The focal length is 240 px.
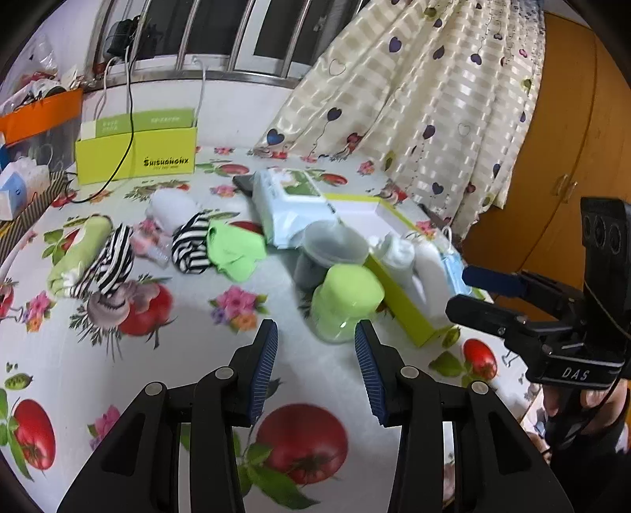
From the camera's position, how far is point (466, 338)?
26.8cm

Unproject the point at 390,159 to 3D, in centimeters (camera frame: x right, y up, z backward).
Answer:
(24.8, 34.2, -70.7)

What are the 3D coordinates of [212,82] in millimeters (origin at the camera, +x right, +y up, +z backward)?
(-252, 454, -437)

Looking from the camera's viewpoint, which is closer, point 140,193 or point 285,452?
point 285,452

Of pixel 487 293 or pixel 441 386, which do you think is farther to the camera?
pixel 487 293

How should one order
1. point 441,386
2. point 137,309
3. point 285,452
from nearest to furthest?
point 441,386
point 285,452
point 137,309

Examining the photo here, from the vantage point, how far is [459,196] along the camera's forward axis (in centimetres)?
83.0

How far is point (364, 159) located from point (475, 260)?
29.43 inches

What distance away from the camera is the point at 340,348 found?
0.714 ft

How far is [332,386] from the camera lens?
0.186m

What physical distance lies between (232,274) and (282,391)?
128mm

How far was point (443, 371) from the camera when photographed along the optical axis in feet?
0.721

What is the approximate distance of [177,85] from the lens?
15.94 inches

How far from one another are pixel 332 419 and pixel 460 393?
0.127m

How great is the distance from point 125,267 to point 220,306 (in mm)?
115

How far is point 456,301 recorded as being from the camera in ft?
0.418

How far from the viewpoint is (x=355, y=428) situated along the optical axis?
6.28 inches

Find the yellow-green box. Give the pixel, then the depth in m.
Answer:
(136, 156), 0.336 m
